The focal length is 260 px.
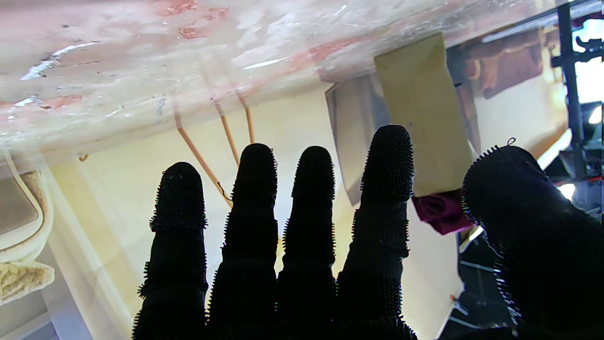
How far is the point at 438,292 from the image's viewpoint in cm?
113.5

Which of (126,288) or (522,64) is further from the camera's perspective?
(522,64)

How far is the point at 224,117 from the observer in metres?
0.599

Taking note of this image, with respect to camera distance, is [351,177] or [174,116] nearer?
[174,116]

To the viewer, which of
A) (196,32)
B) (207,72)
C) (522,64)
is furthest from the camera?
(522,64)

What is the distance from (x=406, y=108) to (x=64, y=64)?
469 millimetres

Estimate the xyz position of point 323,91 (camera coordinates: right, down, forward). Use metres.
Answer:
(0.072, -0.233, 0.735)

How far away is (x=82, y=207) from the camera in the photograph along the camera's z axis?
46.9cm

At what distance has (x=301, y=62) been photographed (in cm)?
27.3

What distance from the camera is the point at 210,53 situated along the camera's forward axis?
15.7 cm

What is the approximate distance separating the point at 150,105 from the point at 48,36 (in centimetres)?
16.2

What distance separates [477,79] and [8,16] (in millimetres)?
1923

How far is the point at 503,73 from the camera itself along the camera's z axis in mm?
1687

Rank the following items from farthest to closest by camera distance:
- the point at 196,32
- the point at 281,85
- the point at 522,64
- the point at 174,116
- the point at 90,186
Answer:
the point at 522,64, the point at 90,186, the point at 281,85, the point at 174,116, the point at 196,32

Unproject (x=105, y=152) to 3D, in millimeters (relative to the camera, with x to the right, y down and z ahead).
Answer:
(-364, -40, 485)

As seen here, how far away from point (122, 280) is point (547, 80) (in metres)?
3.010

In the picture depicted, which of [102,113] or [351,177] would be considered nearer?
[102,113]

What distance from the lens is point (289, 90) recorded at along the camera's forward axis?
1.772 ft

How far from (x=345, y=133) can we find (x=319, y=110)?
0.387ft

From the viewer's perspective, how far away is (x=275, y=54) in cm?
21.3

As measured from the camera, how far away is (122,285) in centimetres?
49.0

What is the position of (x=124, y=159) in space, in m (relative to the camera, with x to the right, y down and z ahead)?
(-0.340, -0.026, 0.503)

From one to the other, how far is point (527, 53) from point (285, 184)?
7.414ft
